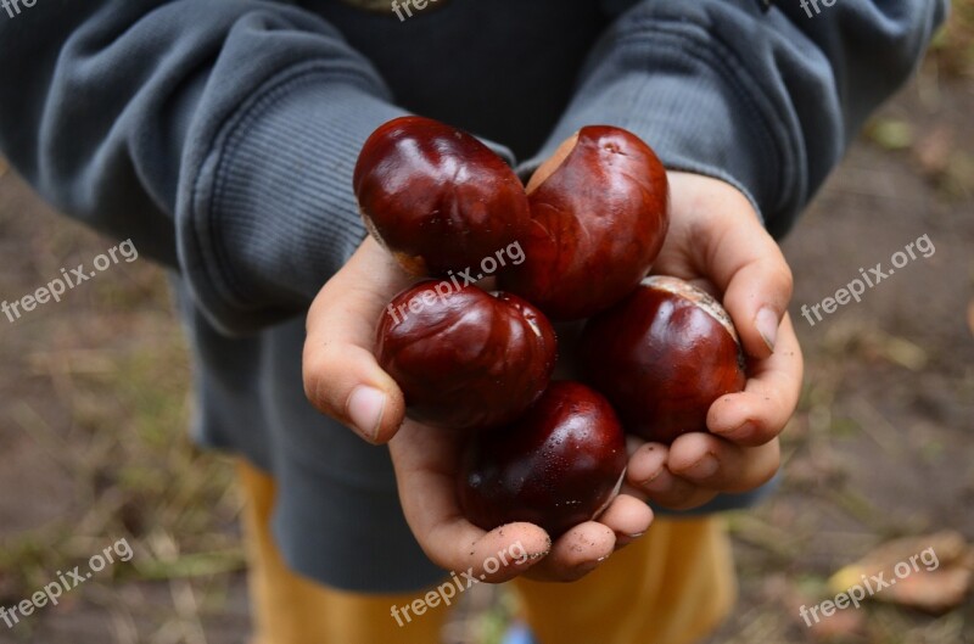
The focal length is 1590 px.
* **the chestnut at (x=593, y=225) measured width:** 0.027 meters
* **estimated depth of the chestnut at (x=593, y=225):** 0.304 meters
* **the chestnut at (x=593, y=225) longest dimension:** 0.038 meters
